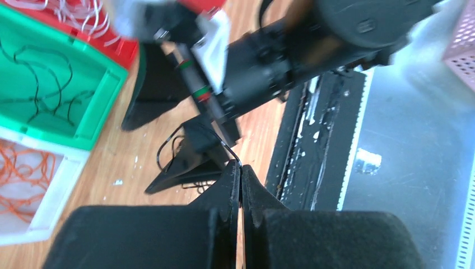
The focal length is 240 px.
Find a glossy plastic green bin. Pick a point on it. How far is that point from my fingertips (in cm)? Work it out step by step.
Where the fingertips would meet: at (240, 167), depth ≈ 14.9 cm
Glossy plastic green bin: at (61, 80), depth ≈ 33.7 cm
Forward = object depth - fingertip depth = 33.7 - 14.9 = 18.8 cm
Right of the fingertips ≈ -25.3 cm
Down from the fingertips ≈ -9.7 cm
Distance = √(forward² + right² + down²) = √(18.8² + (-25.3)² + (-9.7)²) = 33.0 cm
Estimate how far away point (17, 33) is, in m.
0.296
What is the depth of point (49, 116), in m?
0.329
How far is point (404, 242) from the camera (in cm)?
3.2
